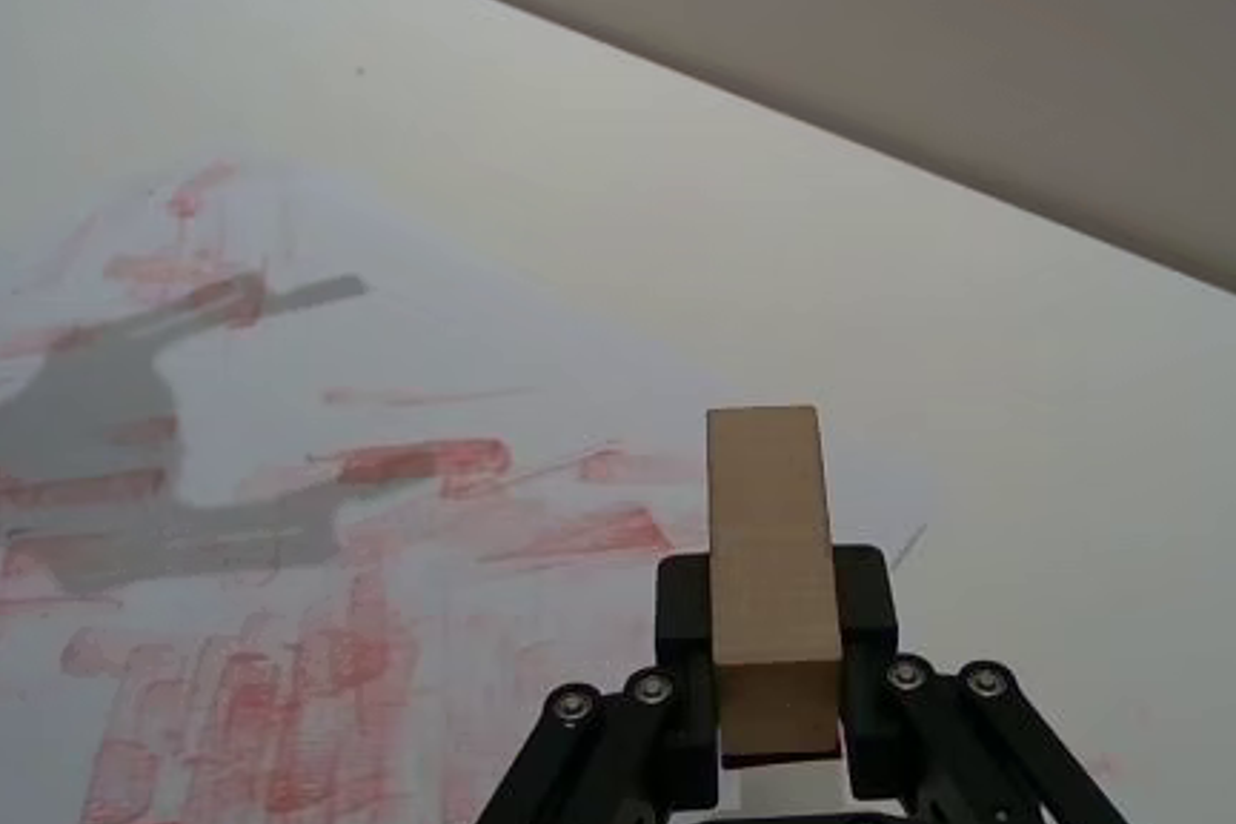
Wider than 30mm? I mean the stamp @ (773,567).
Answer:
no
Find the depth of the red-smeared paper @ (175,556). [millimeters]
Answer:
253mm
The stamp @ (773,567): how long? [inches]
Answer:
2.0in
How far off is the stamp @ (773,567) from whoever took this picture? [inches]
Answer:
6.1in
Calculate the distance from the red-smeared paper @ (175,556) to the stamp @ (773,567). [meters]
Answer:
0.167m
